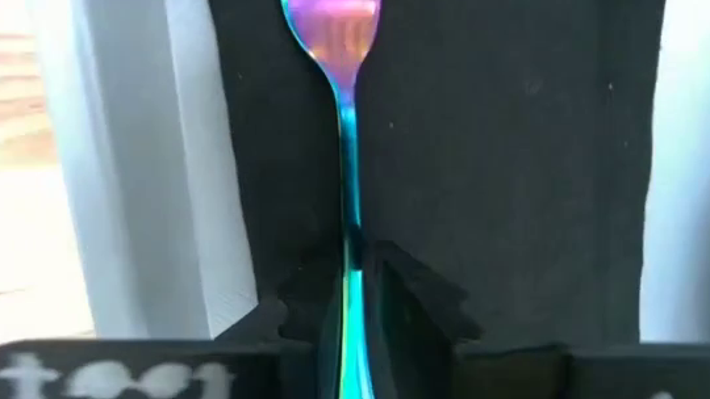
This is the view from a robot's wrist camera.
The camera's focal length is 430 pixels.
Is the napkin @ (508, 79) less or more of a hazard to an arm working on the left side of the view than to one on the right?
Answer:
less
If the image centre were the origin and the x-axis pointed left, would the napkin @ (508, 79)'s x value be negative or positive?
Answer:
negative
